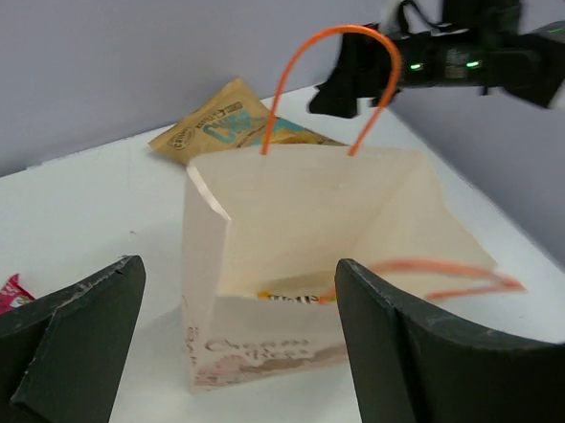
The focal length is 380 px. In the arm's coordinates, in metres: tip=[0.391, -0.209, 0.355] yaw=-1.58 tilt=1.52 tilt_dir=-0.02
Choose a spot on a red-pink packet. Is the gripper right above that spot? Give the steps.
Red-pink packet: at (4, 297)
Going straight down, the gripper lands at: (192, 413)
Gap right in the picture ≈ -0.226 m
Gap up in the picture ≈ 0.106 m
Picture right, in the arm's axes = (cos(yaw), sin(yaw)) = (cos(-1.58), sin(-1.58)) = (-0.009, -1.000)
Picture up, in the arm's axes = (-sin(yaw), cos(yaw)) = (1.000, -0.009)
Move = gap right × picture right + gap up × picture up = -0.226 × (-0.009, -1.000) + 0.106 × (1.000, -0.009) = (0.108, 0.225) m
New position = tip + move = (0.391, -0.209) + (0.108, 0.225) = (0.499, 0.016) m
Distance to move = √(0.108² + 0.225²) = 0.250 m
Lined up (within 0.02 m)? 0.250 ≥ 0.02, so no
